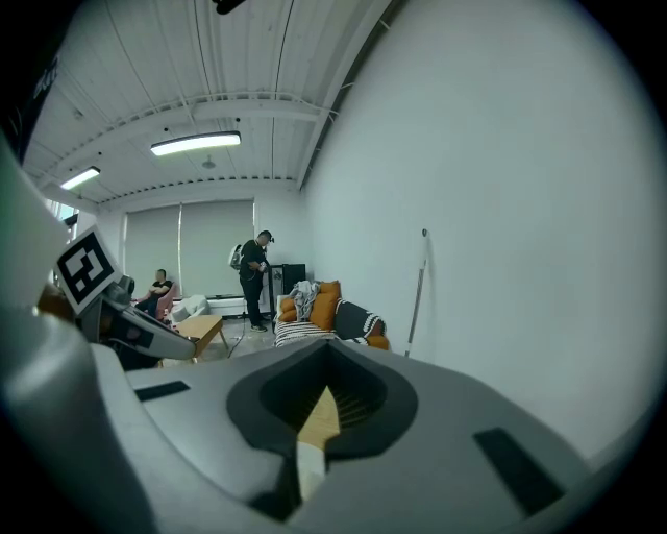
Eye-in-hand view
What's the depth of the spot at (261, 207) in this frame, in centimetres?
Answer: 295.8 cm.
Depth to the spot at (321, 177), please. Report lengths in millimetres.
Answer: 2039 mm.
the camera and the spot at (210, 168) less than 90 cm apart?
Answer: No.
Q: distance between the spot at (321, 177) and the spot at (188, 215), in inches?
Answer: 121.3 in.
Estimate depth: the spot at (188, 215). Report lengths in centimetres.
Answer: 267.3 cm.
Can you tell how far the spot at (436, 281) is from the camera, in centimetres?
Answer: 59.8 cm.
